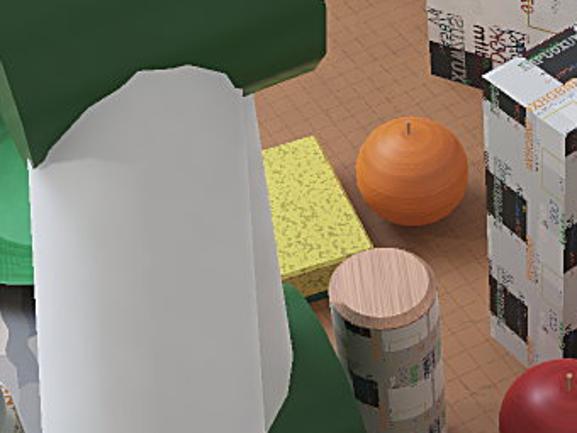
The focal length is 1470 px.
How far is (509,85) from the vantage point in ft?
2.379

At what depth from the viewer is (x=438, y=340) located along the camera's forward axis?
753 millimetres

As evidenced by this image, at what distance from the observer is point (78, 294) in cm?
48.0

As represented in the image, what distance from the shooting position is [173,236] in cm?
47.8

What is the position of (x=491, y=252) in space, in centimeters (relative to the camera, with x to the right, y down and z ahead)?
(11.0, 1.9, 82.1)

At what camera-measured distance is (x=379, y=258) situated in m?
0.745

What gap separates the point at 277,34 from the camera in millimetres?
490

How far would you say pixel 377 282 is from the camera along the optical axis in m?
0.734

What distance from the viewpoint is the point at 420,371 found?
2.455 ft

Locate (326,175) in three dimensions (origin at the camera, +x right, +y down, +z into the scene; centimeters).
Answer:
(2.4, -2.6, 93.8)

